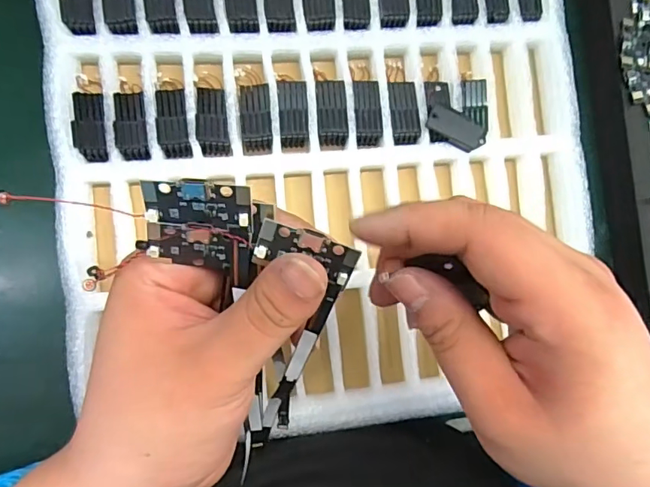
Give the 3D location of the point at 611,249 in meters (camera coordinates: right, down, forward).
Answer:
(0.237, 0.006, 0.411)

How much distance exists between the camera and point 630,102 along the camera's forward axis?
0.386 meters

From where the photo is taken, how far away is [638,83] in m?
0.383

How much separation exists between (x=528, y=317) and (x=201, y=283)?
0.386 feet

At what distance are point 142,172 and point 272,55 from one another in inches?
4.43

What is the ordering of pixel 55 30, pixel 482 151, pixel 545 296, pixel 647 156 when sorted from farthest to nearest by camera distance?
pixel 647 156
pixel 482 151
pixel 55 30
pixel 545 296

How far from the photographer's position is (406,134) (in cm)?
32.9

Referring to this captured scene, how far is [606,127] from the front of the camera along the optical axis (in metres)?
0.405

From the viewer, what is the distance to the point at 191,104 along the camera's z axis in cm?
30.6

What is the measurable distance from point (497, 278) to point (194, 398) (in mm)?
108

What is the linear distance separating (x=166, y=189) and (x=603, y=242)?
38.7 cm

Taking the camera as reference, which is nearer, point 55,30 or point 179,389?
point 179,389

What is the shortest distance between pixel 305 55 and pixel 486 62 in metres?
0.125

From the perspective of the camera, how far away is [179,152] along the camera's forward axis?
305 millimetres

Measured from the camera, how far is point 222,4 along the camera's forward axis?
316 millimetres

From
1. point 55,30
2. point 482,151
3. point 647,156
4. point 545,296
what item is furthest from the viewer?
point 647,156

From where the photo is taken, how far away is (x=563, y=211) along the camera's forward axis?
34.6 cm

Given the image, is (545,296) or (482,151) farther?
(482,151)

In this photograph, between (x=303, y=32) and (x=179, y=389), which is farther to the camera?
(x=303, y=32)

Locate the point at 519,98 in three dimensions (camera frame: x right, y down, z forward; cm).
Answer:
(13.5, -10.0, 34.8)

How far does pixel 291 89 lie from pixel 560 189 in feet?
0.652

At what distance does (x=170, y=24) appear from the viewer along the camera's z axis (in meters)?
0.311

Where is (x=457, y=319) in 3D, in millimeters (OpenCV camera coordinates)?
(48, 28, 178)
